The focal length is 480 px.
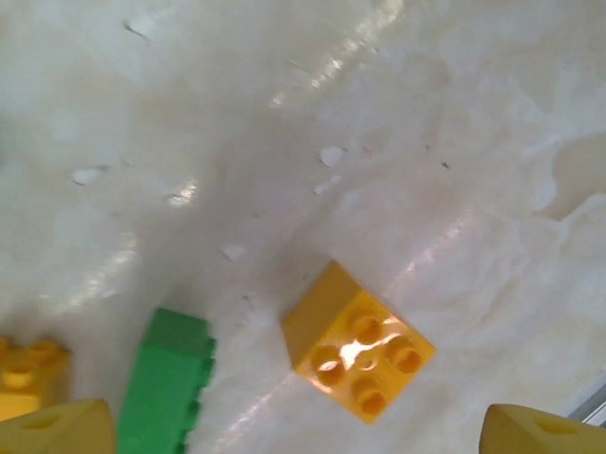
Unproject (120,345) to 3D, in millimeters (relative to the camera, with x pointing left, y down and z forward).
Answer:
(65, 42, 166)

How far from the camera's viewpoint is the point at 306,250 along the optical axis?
0.170 metres

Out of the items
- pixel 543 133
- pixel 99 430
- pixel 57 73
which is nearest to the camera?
pixel 99 430

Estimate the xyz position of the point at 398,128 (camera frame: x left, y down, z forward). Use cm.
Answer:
(-3.3, -3.4, 16.8)

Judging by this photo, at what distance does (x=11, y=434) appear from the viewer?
0.238ft

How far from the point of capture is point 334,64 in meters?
0.161

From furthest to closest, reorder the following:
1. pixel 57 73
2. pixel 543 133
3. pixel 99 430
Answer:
pixel 543 133 > pixel 57 73 > pixel 99 430

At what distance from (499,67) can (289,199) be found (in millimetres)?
87

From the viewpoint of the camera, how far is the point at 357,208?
0.170 m

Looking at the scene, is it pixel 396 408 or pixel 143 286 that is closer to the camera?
pixel 143 286

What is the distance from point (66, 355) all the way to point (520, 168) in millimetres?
175

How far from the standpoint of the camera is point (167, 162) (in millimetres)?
158

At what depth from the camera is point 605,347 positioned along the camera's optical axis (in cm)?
19.5

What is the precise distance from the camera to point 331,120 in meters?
0.164

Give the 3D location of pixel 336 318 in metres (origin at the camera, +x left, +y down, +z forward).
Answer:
(-0.010, 0.027, 0.140)

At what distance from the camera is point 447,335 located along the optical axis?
0.183 metres

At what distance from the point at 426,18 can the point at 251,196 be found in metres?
0.084

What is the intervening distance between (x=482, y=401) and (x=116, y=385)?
14.3 cm

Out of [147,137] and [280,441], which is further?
[280,441]

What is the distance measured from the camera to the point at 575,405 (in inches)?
7.75

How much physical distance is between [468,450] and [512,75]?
0.148m

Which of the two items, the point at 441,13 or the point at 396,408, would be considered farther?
the point at 396,408

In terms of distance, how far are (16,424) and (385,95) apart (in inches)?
5.53
